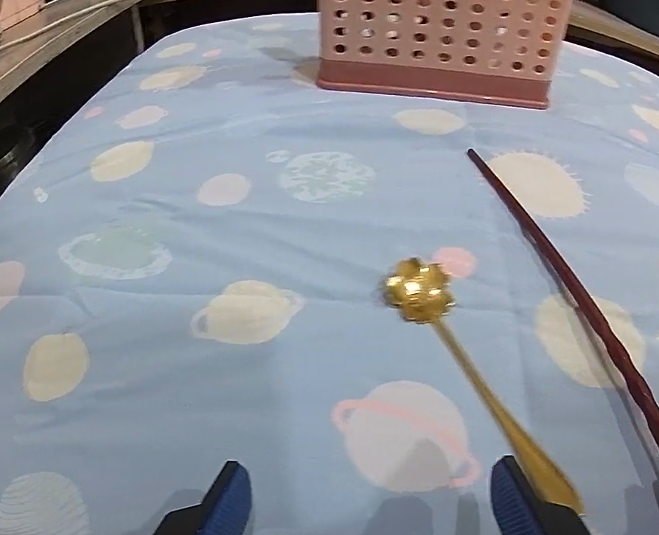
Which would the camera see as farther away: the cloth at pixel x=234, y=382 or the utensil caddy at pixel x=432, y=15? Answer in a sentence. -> My answer is the utensil caddy.
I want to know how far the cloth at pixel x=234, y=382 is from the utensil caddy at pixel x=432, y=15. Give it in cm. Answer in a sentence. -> That's roughly 27.4 cm.
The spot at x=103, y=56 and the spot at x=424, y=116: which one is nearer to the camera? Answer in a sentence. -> The nearer one is the spot at x=424, y=116.
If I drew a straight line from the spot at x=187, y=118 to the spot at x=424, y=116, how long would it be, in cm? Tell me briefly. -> roughly 16.6 cm
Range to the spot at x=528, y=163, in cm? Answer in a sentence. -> The depth is 25.8 cm.
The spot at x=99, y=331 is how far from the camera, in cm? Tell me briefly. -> Close to 17.9 cm.
